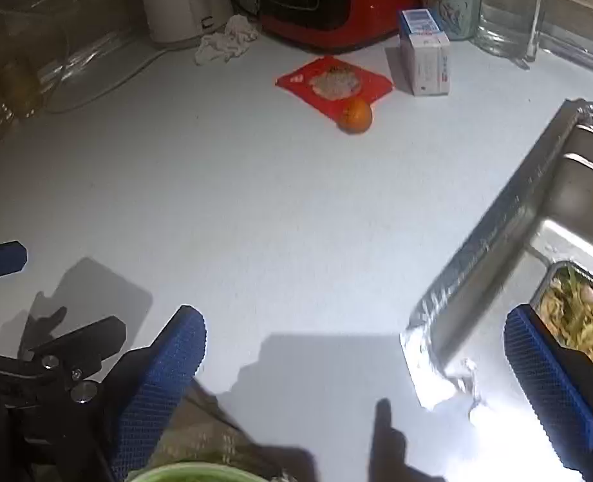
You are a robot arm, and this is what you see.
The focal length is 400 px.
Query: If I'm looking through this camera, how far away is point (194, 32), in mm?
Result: 545 mm
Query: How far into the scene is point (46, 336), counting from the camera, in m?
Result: 0.279 m
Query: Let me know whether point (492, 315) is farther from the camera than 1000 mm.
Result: nope
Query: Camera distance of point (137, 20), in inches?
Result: 24.9 in
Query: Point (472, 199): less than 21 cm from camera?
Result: nope
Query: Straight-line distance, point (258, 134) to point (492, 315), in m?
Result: 0.346 m
